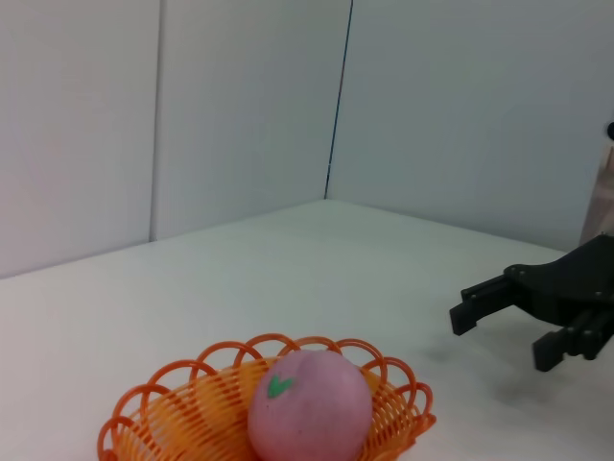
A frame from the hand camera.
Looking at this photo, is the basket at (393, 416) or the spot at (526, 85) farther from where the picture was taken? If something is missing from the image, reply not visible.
the spot at (526, 85)
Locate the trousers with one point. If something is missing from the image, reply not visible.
not visible
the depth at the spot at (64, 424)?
0.314 m
